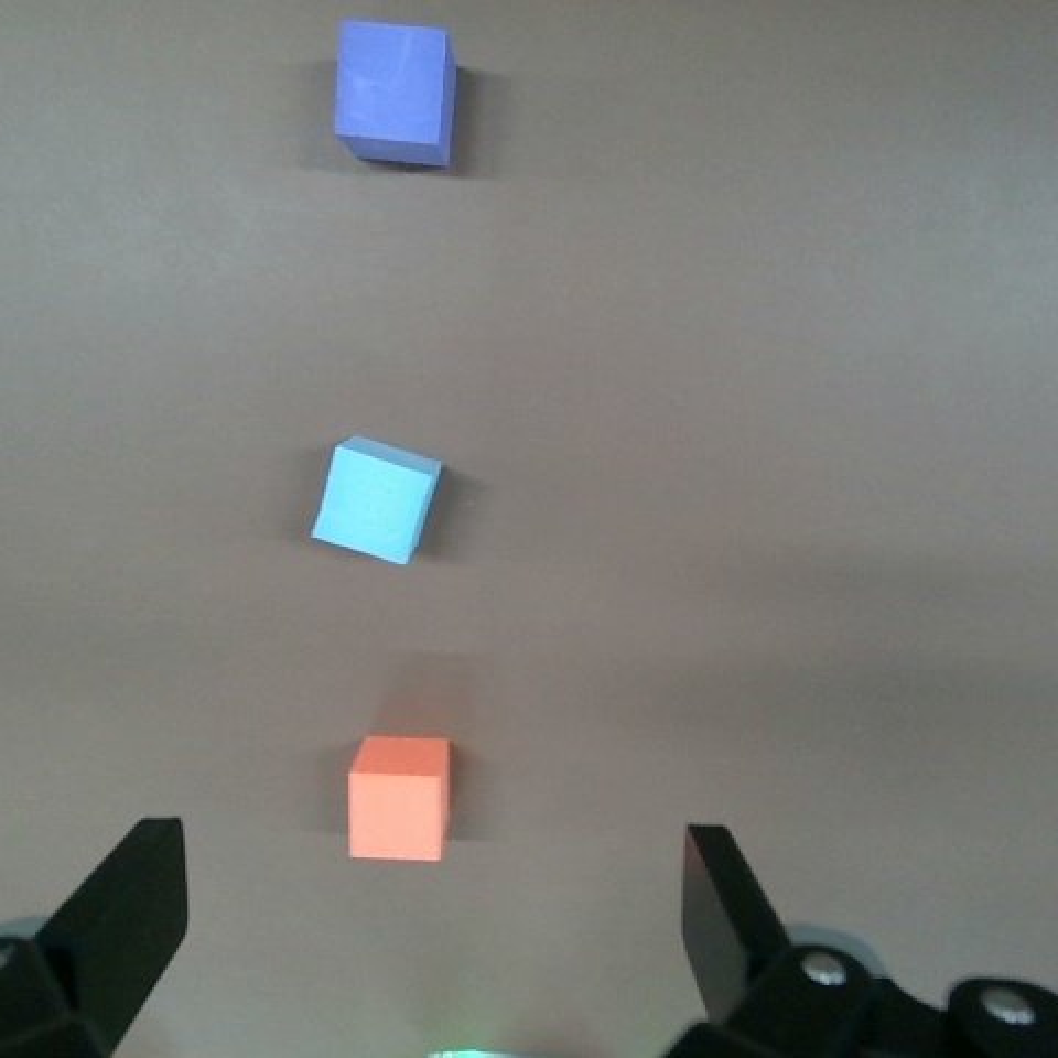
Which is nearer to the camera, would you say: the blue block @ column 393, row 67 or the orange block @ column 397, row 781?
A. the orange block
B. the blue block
B
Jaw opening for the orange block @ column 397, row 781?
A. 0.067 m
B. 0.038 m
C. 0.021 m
A
